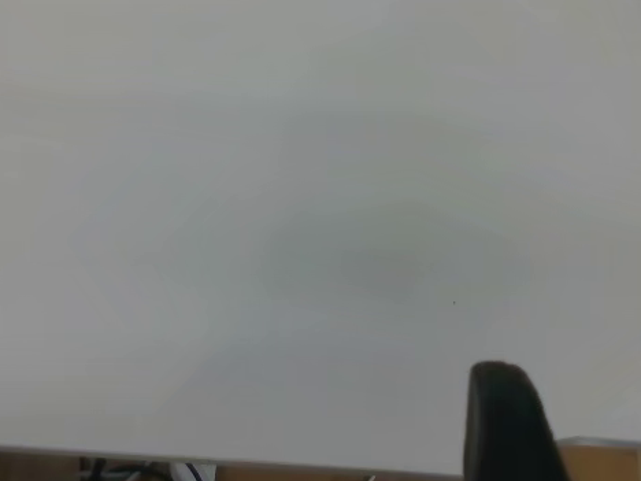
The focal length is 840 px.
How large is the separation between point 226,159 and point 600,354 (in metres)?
0.252

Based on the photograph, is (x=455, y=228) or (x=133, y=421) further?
(x=455, y=228)

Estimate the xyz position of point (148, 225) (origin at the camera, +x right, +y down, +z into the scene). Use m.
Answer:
(-0.104, -0.009, 0.510)

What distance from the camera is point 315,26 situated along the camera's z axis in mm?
570

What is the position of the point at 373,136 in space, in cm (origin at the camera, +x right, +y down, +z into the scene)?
(3.4, -6.7, 53.4)

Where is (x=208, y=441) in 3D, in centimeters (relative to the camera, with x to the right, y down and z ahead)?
(-6.0, 10.9, 45.7)

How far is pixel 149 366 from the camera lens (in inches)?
18.69

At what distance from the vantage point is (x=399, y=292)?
49.0 centimetres

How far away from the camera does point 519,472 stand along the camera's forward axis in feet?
0.305

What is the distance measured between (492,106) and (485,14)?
0.074 meters

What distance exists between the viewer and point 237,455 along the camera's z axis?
45.3 centimetres

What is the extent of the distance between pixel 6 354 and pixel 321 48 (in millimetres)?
274

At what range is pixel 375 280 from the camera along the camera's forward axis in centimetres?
49.4

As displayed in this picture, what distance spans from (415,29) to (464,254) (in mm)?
167

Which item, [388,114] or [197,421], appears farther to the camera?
[388,114]

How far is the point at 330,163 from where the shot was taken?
52.6 centimetres

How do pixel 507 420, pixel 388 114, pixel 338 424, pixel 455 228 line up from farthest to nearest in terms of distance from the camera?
1. pixel 388 114
2. pixel 455 228
3. pixel 338 424
4. pixel 507 420

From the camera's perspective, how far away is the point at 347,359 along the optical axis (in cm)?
47.5

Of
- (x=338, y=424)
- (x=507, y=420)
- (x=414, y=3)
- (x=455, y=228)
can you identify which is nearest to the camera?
(x=507, y=420)

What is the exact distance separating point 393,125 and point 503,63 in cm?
8.8

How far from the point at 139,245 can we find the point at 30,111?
0.401 feet

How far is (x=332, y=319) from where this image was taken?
1.589ft

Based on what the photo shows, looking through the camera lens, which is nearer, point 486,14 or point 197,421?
point 197,421
